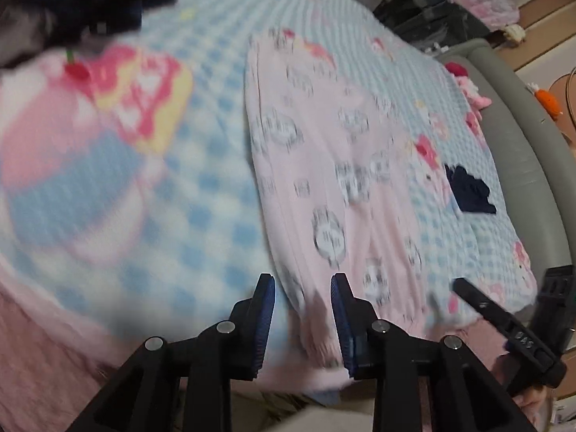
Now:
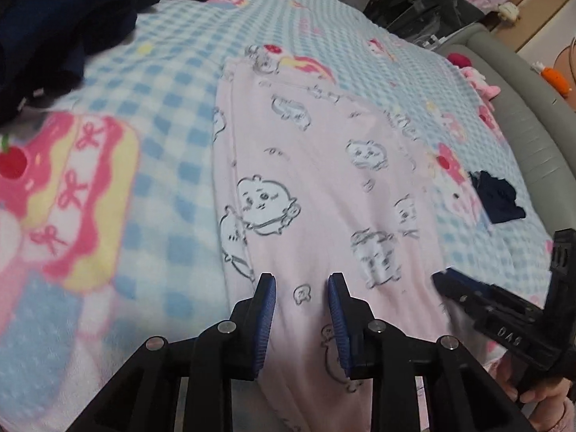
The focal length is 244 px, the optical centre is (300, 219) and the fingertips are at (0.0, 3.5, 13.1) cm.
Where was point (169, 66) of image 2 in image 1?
[209, 31]
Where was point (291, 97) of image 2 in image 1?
[300, 70]
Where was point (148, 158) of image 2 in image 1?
[198, 89]
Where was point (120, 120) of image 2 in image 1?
[176, 59]
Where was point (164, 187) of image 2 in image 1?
[209, 109]
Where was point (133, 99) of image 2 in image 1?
[184, 49]
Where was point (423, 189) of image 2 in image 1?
[398, 159]
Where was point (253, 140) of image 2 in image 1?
[273, 94]
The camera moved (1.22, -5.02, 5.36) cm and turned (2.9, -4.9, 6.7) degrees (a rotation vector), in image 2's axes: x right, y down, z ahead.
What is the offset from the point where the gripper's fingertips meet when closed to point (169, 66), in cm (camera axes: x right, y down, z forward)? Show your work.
In image 1: (209, 31)
Lens distortion: noticeable, but triangulation still works here
Corrected for the turn = (209, 31) rotated by (-2.9, 4.9, -6.7) degrees = (216, 65)
Shift in x = 216 - 169 = 47 px
Pixels from centre = 216 - 300 = -84 px
Depth = (focal length * move right - pixels from centre * move ahead) / shift = (244 * 1.22 - (-84) * 5.36) / 47 = (297.68 - (-450.24)) / 47 = 747.92 / 47 = 15.9 cm
Right of the camera ~ -11.4 cm
Down from the camera ~ -13.4 cm
Offset = (right, down, depth) - fingertips = (-11.4, -13.4, 15.9) - (0.0, 3.5, 13.1) = (-11.4, -16.9, 2.8) cm
Between the fingers? no
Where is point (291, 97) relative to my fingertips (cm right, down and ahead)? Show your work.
In image 1: (300, 70)
Lens distortion: too large to triangulate
Estimated depth ~ 21.9 cm
Right of the camera ~ -0.9 cm
Down from the camera ~ -12.0 cm
Offset = (right, down, depth) - fingertips = (-0.9, -12.0, 21.9) - (0.0, 3.5, 13.1) = (-0.9, -15.5, 8.8) cm
Between the fingers? no
